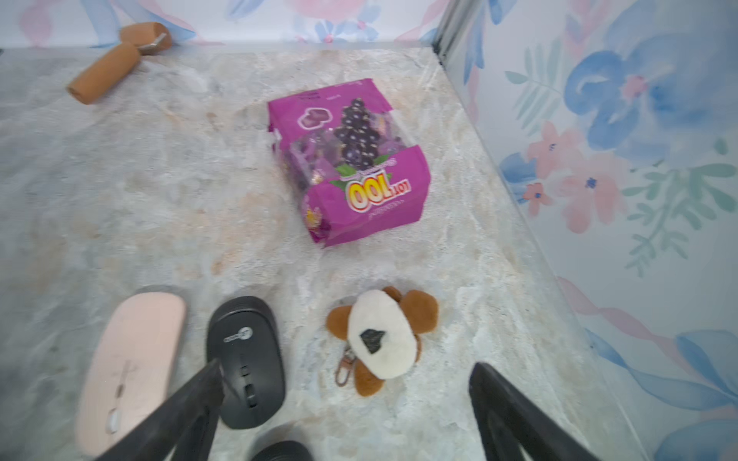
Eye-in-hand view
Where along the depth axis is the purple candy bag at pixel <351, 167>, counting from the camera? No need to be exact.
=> about 262 millimeters
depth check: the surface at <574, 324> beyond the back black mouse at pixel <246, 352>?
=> yes
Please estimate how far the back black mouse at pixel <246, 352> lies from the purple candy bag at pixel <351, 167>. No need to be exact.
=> about 183 millimeters
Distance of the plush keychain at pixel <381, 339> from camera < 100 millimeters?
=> no
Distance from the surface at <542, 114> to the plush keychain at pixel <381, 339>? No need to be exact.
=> about 359 millimeters
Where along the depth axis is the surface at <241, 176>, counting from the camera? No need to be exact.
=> about 307 millimeters
